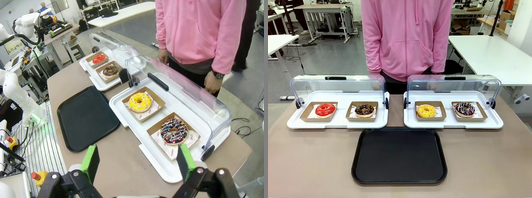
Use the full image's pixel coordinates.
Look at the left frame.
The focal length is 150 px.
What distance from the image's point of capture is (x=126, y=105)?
0.635 m

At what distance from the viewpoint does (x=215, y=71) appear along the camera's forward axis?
1.695 ft

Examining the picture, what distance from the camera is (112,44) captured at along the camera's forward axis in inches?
27.48

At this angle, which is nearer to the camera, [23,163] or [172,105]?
[172,105]

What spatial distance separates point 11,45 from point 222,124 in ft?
8.168

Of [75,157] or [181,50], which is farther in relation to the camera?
[181,50]

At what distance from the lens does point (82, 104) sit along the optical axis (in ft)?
2.412

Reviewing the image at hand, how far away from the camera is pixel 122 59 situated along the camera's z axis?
64.7cm

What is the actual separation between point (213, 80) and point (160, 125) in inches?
11.35

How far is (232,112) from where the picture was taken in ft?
4.382

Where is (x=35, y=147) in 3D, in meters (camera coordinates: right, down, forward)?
(-0.627, 0.290, 0.789)

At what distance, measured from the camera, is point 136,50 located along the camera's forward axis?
640mm

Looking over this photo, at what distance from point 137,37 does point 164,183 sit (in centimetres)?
305.4

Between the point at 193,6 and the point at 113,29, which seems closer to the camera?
the point at 193,6

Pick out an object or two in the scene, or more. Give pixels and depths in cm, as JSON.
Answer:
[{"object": "tray", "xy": [85, 117], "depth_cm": 66.8}]

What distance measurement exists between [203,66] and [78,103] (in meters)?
0.650

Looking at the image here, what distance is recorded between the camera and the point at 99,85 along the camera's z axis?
76.8cm

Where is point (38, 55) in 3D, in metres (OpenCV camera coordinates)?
(-1.302, -0.650, 1.713)
